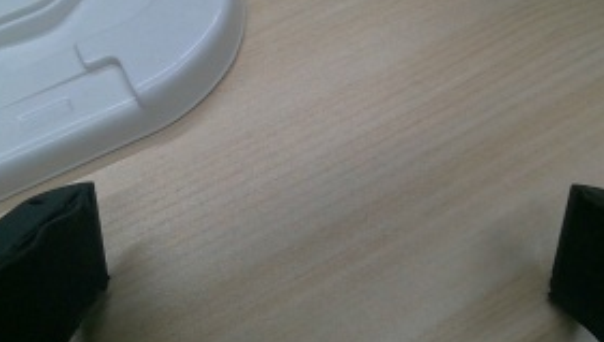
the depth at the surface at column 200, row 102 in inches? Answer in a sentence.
Along the camera's viewing axis, the surface at column 200, row 102 is 4.9 inches out.

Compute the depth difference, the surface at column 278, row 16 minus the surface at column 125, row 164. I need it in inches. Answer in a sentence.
The extra depth of the surface at column 278, row 16 over the surface at column 125, row 164 is 0.9 inches.

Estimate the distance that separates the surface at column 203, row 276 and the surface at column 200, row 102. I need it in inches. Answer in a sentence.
The distance from the surface at column 203, row 276 to the surface at column 200, row 102 is 1.8 inches.

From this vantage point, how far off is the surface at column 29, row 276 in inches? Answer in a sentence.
In camera coordinates, the surface at column 29, row 276 has a depth of 2.6 inches.

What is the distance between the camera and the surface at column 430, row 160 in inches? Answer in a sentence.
The surface at column 430, row 160 appears at a camera distance of 4.7 inches.

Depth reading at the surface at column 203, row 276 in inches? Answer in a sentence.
The distance from the camera to the surface at column 203, row 276 is 4.1 inches.

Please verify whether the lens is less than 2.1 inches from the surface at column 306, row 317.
no

